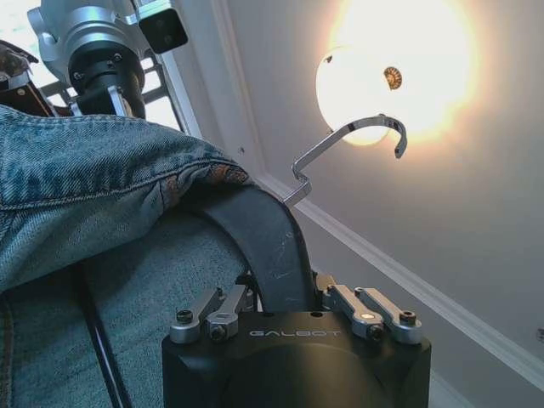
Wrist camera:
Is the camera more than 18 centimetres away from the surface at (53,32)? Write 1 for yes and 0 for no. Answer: 1
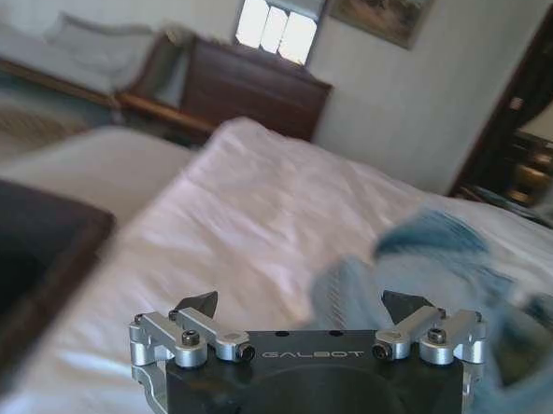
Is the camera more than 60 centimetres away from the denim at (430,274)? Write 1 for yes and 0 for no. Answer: 0
